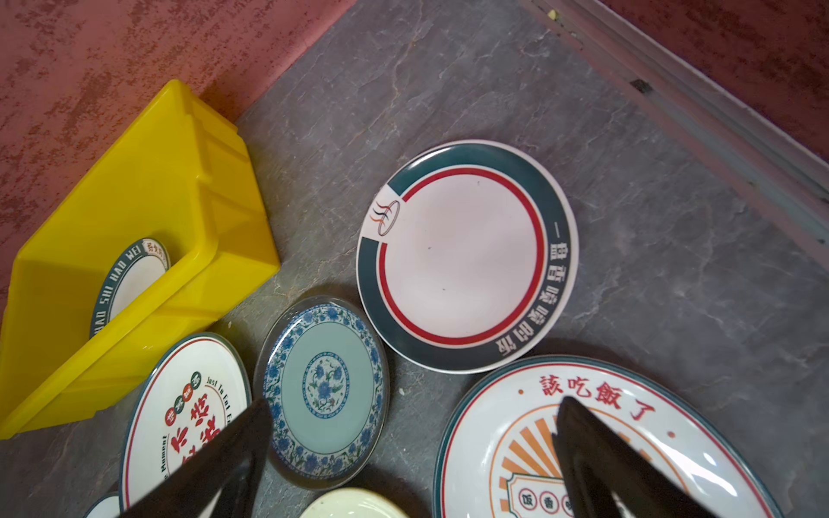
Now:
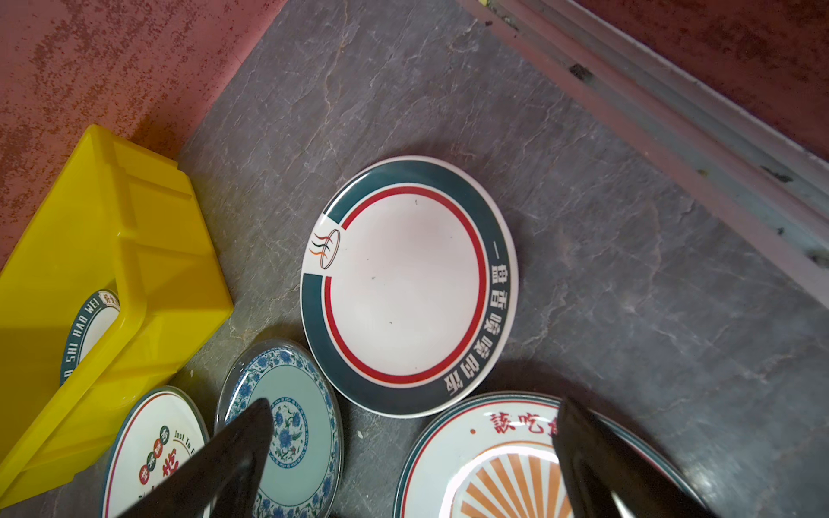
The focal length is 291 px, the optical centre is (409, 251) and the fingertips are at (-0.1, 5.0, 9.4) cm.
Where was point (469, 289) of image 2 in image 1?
[526, 264]
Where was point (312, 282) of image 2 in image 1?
[369, 245]
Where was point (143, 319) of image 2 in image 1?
[213, 255]
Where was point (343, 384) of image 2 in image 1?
[394, 340]
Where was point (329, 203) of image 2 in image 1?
[393, 177]
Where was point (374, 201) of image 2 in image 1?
[437, 179]
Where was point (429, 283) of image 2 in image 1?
[486, 256]
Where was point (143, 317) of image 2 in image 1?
[214, 253]
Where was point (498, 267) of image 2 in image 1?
[557, 245]
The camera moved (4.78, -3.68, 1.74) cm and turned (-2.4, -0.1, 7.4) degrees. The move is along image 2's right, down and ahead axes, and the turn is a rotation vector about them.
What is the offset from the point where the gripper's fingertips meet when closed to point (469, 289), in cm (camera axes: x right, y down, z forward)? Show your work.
Match in image 1: (526, 264)
Lens distortion: small
Corrected for the turn = (526, 264) rotated by (2.4, 0.1, -7.4) degrees = (527, 237)
Parallax in x = 527 - 469 = 58 px
Pixels from centre = 527 - 409 = 118 px
Depth = (focal length * move right - pixels from centre * move ahead) / parallax = (291 * 4.78 - 118 * 1.74) / 58 = (1390.98 - 205.32) / 58 = 1185.66 / 58 = 20.4 cm
Right of the camera ≈ 4.2 cm
Down from the camera ≈ 2.5 cm
From the fingertips = (right, down, depth) - fingertips = (4.2, 2.5, 20.4) - (-0.1, 5.0, 9.4) = (4.3, -2.5, 11.0) cm
Between the fingers? no
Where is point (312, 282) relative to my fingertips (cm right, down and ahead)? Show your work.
Match in image 1: (369, 245)
Lens distortion: small
Corrected for the turn = (369, 245) rotated by (2.4, 0.1, -7.4) degrees = (368, 238)
Parallax in x = 368 - 312 = 56 px
Pixels from centre = 368 - 409 = -41 px
Depth = (focal length * move right - pixels from centre * move ahead) / parallax = (291 * 4.78 - (-41) * 1.74) / 56 = (1390.98 - (-71.34)) / 56 = 1462.32 / 56 = 26.1 cm
Right of the camera ≈ -8.7 cm
Down from the camera ≈ 2.5 cm
From the fingertips = (right, down, depth) - fingertips = (-8.7, 2.5, 26.1) - (-0.1, 5.0, 9.4) = (-8.6, -2.5, 16.7) cm
Between the fingers? no
